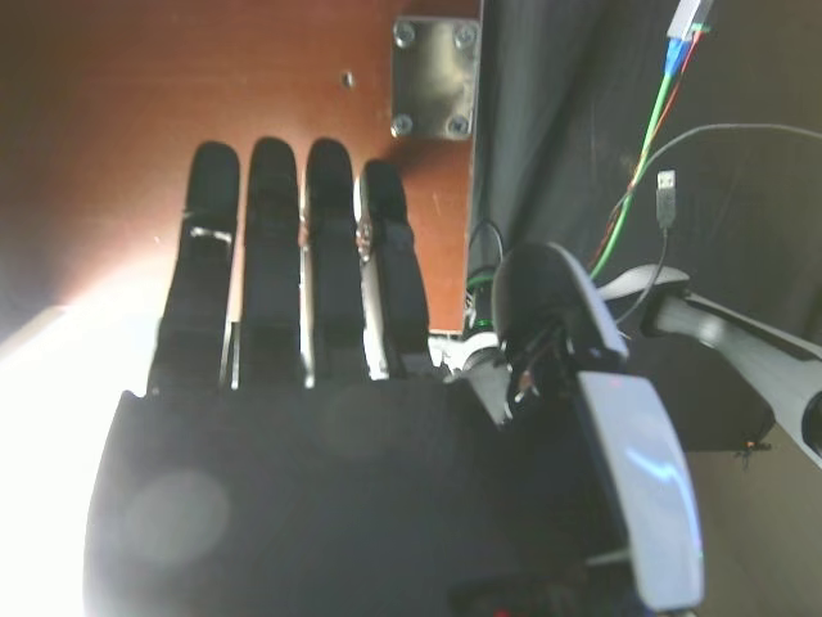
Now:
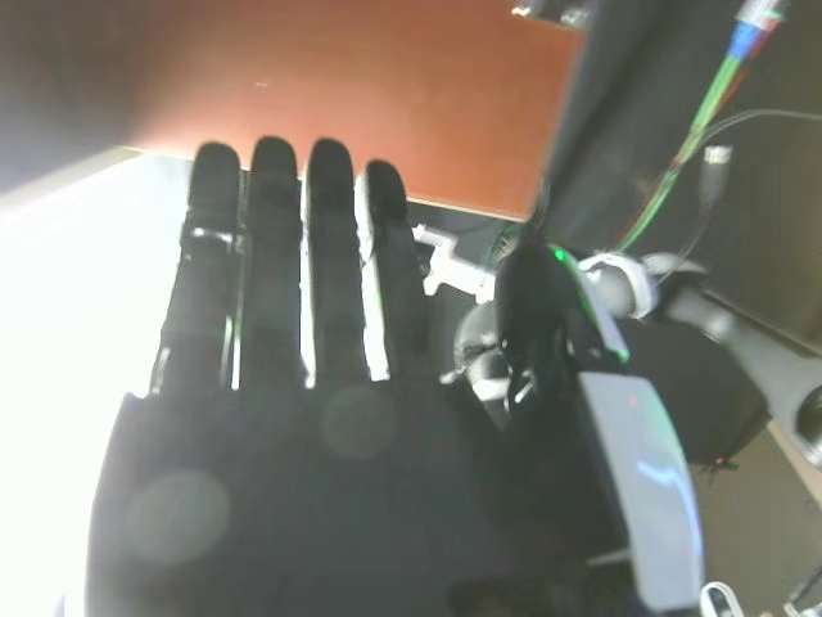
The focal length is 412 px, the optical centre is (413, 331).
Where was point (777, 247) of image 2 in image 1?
[765, 225]
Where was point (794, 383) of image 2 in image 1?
[796, 388]
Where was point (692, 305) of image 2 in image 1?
[680, 314]
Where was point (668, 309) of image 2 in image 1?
[656, 321]
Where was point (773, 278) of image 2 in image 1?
[768, 255]
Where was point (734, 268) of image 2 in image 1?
[724, 253]
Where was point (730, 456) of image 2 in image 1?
[759, 439]
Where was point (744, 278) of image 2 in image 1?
[737, 261]
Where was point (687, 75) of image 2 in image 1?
[635, 77]
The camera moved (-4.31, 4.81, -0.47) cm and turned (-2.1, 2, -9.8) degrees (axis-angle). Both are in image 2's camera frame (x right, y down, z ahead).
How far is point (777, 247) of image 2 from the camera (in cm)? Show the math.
Match in image 1: (765, 225)
Lens distortion: too large to triangulate
Estimated depth ≈ 74.9 cm
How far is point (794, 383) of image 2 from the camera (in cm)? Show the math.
Match in image 1: (796, 388)
Lens distortion: too large to triangulate
Estimated depth ≈ 38.5 cm
